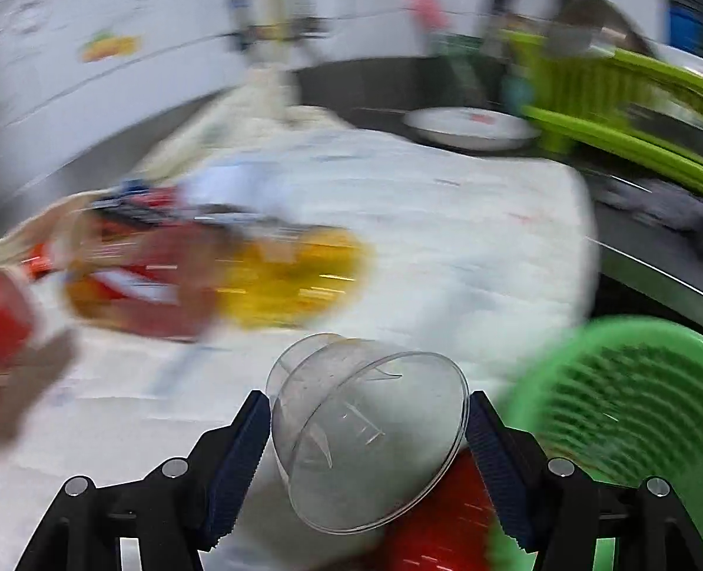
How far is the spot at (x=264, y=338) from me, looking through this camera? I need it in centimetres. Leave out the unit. 21.8
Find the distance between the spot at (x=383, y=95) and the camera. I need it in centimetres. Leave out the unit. 69.6
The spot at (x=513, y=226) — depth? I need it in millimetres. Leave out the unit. 290
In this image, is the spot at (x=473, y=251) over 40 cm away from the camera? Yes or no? No
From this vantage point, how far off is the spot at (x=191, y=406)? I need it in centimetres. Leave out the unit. 18.3
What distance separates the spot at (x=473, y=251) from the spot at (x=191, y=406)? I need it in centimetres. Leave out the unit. 22.6
